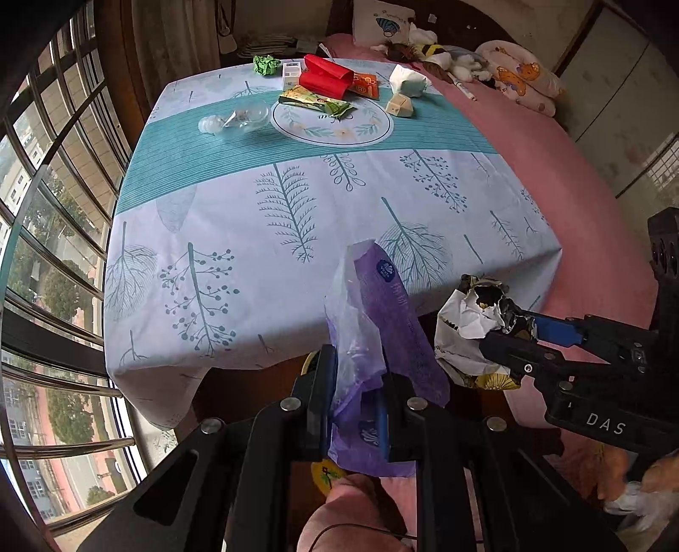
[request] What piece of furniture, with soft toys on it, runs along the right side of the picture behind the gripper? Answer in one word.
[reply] Bed
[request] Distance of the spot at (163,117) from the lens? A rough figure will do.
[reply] 31 cm
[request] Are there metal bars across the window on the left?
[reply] Yes, there are metal bars across the window.
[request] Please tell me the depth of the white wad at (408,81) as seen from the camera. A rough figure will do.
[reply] 38 cm
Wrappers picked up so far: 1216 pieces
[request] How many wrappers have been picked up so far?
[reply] 1216 pieces
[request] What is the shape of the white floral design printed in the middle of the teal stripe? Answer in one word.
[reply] Oval
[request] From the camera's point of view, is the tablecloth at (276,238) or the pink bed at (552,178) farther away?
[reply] The pink bed
